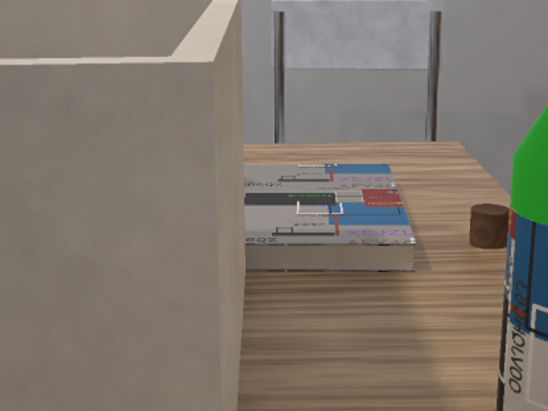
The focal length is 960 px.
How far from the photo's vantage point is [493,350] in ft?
1.602

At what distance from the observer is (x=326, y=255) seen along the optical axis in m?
0.601

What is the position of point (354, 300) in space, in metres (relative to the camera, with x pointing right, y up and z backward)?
(0.046, -0.055, -0.555)

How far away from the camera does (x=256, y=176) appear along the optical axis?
76.1 cm

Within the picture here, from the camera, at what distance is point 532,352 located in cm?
34.2

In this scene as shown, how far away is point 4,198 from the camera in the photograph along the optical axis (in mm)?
278

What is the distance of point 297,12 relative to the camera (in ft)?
7.849

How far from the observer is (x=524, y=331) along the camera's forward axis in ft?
1.130

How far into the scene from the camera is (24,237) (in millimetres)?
281

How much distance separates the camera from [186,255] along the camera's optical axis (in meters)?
0.283
